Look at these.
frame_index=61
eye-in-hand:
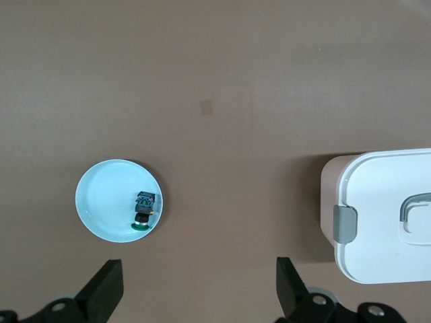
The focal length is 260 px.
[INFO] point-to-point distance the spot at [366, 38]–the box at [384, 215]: 36.1 centimeters
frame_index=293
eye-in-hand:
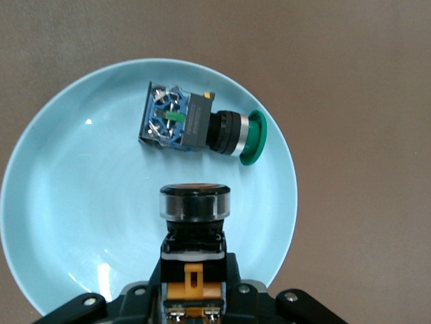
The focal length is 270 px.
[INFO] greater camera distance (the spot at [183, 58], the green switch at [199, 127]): the spot at [183, 58]
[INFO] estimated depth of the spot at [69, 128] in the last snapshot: 16.2 centimeters
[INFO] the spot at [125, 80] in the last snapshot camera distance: 16.8 centimeters
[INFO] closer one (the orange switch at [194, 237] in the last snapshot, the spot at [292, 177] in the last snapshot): the orange switch at [194, 237] in the last snapshot
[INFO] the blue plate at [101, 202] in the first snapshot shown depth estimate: 56.6 centimeters
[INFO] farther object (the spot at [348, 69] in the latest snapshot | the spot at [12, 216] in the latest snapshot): the spot at [348, 69] in the latest snapshot
